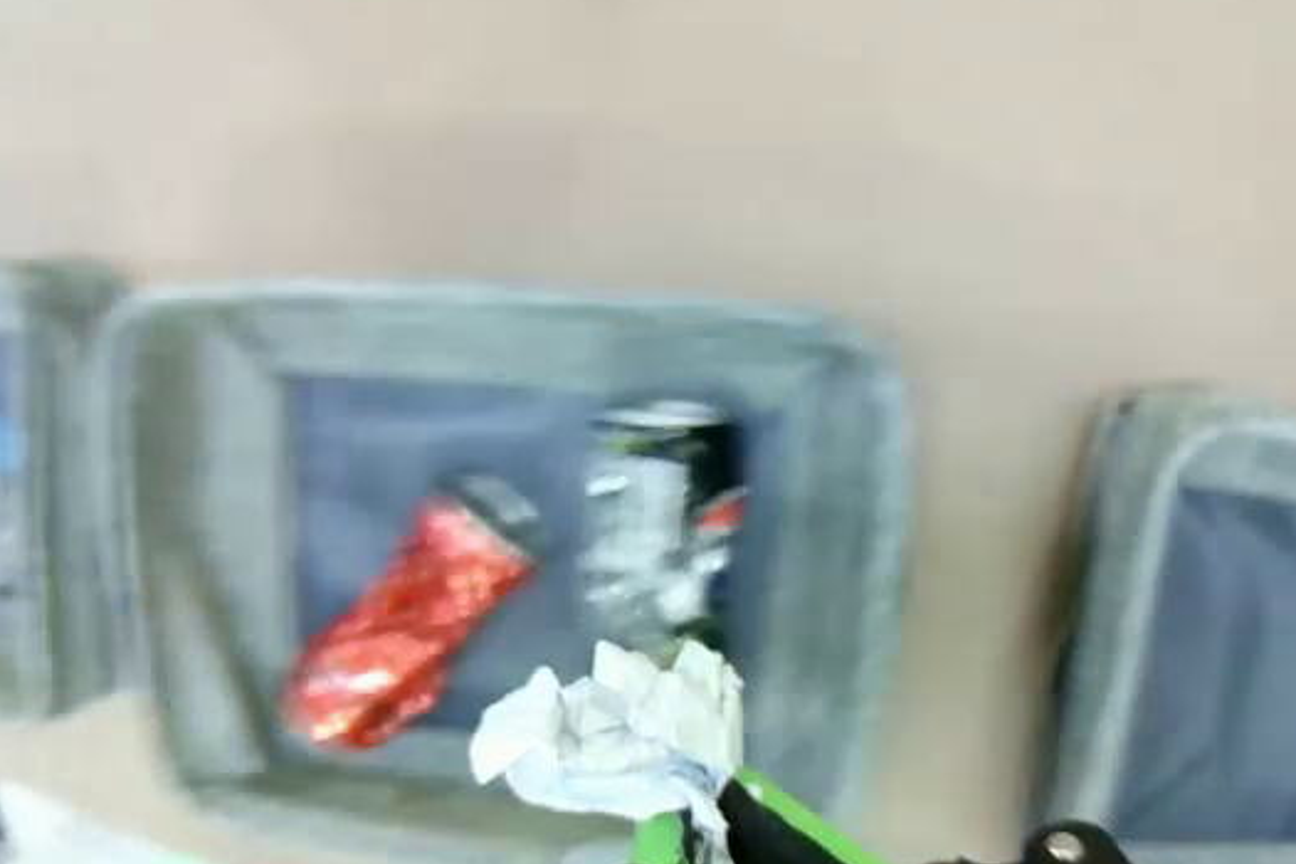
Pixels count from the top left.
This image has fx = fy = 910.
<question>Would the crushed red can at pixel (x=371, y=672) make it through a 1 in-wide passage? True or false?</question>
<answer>false</answer>
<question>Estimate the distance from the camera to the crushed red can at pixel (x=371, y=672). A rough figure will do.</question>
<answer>14 in</answer>
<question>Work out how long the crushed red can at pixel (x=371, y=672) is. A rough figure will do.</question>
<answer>5 in</answer>
